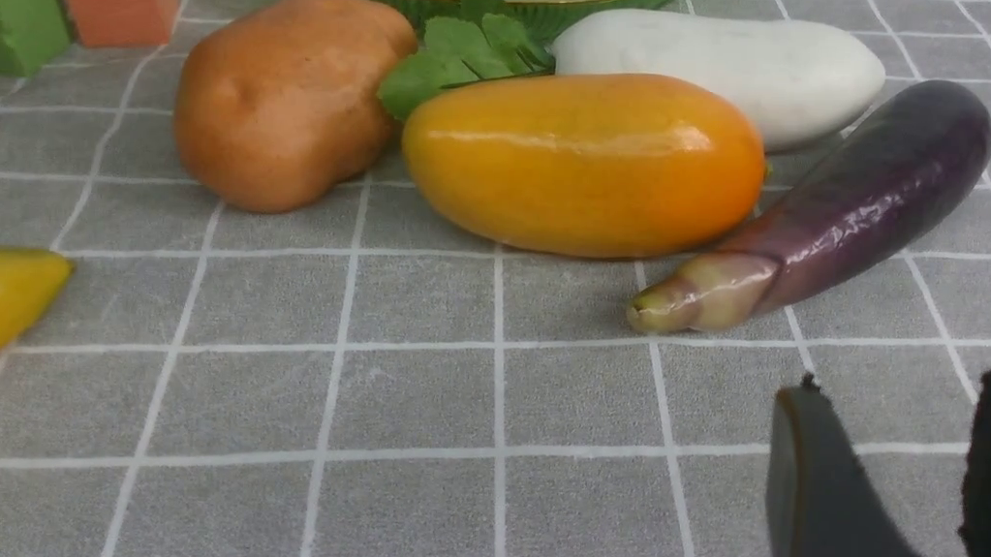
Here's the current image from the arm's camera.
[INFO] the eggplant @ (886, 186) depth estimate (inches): 11.3
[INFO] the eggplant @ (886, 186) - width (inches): 1.4
